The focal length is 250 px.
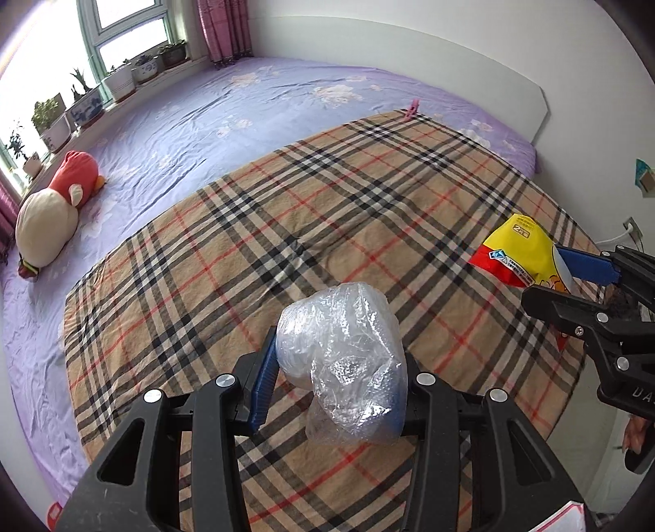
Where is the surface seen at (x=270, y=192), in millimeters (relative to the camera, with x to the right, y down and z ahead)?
(-54, -74, 231)

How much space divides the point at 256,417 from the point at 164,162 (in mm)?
918

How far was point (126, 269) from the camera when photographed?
0.643ft

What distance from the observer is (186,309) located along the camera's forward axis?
169 millimetres

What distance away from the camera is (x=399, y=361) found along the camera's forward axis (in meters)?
0.074

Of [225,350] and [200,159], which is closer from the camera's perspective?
[225,350]

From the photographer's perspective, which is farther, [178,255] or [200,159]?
[200,159]

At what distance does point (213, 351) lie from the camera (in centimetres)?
15.1

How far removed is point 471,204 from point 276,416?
0.781 feet

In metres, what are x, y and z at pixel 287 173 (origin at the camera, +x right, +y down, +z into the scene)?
(-0.040, -0.100, 0.246)

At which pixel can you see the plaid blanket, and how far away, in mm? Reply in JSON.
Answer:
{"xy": [328, 229], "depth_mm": 197}

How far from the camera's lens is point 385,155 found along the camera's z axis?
25.4 centimetres

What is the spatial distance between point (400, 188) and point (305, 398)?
0.194m

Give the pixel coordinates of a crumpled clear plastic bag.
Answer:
(344, 360)

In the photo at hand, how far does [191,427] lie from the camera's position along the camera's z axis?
6.1cm

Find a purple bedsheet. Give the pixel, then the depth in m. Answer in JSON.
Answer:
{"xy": [254, 107], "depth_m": 0.841}

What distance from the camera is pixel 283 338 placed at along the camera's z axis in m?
0.091

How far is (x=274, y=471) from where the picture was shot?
0.357 feet

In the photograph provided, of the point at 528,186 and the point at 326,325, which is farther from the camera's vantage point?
the point at 528,186

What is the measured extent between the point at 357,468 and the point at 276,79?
1.428m
